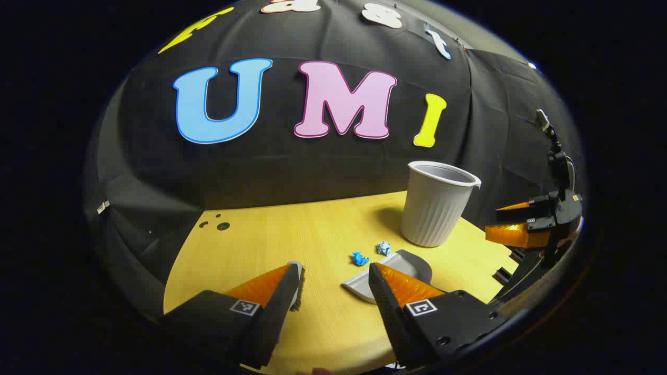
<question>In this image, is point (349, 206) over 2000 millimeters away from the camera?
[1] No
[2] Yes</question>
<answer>[1] No</answer>
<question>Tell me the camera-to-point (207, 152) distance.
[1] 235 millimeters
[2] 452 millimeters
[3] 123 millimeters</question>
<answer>[2] 452 millimeters</answer>
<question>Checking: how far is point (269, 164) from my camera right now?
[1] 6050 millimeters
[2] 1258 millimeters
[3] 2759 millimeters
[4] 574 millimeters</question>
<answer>[4] 574 millimeters</answer>
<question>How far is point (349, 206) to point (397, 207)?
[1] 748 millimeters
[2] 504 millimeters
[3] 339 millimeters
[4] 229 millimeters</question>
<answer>[4] 229 millimeters</answer>
